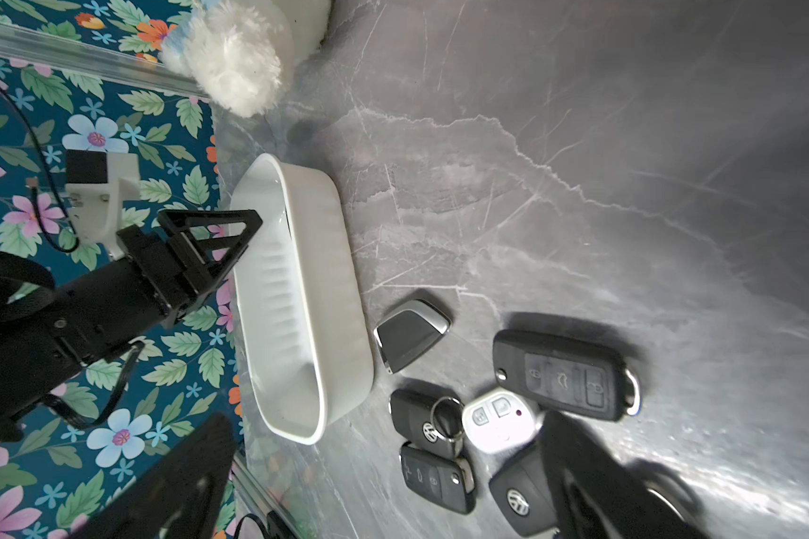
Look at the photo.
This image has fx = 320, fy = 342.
If the white plush bear is dragged toward the black key fob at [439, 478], which side of the white plush bear trails, left or right? left
If the arm slides the white plush bear to the right in the image, does that move it away from or toward the small car key at [575, 376]? toward
Looking at this photo, which side of the black key fob holds the small car key at [575, 376], right or left? right
With a gradient filter shading the lower part of the frame, which of the white plush bear or the black key fob receives heavier shading? the black key fob
